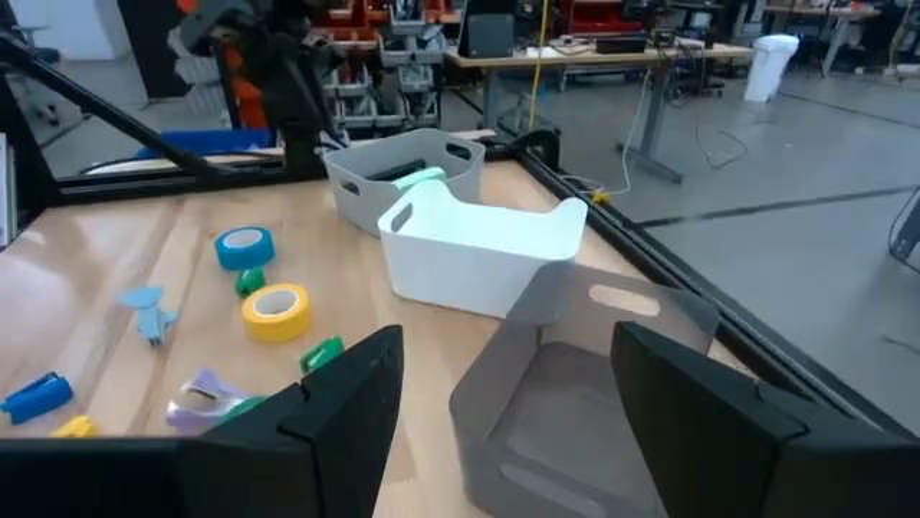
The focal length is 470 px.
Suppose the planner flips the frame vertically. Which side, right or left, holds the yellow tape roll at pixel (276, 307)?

left

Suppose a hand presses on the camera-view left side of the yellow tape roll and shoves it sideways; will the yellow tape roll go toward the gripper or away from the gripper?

toward the gripper

